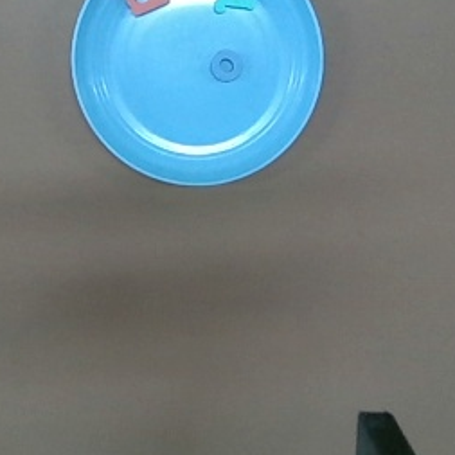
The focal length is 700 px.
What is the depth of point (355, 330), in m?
0.626
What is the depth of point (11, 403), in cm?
62.7
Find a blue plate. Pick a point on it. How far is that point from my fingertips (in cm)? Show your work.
Where the fingertips would meet: pixel (154, 427), depth ≈ 16.4 cm
Blue plate: pixel (198, 47), depth ≈ 56.3 cm
Forward = object depth - fingertip depth = 56.3 - 16.4 = 39.9 cm
Right of the fingertips ≈ 1.1 cm
Down from the fingertips ≈ -15.6 cm
Distance = √(forward² + right² + down²) = √(39.9² + 1.1² + (-15.6)²) = 42.9 cm
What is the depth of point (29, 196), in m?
0.589
